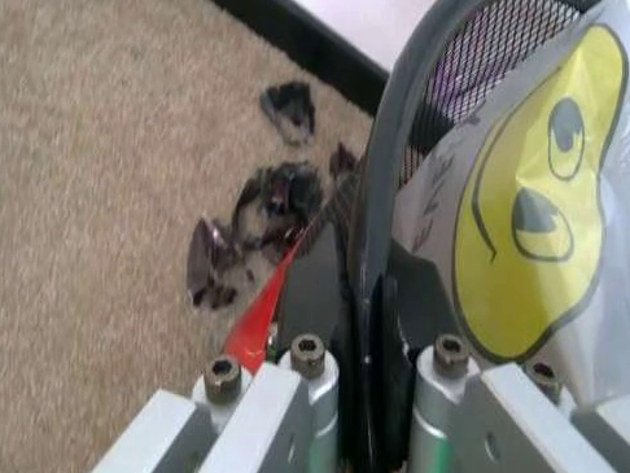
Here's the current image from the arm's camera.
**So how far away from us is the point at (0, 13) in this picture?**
35.8 cm

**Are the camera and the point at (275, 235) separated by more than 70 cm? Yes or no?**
No

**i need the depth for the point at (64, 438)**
29.0 cm

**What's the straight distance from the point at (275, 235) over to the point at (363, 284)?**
29.8 cm

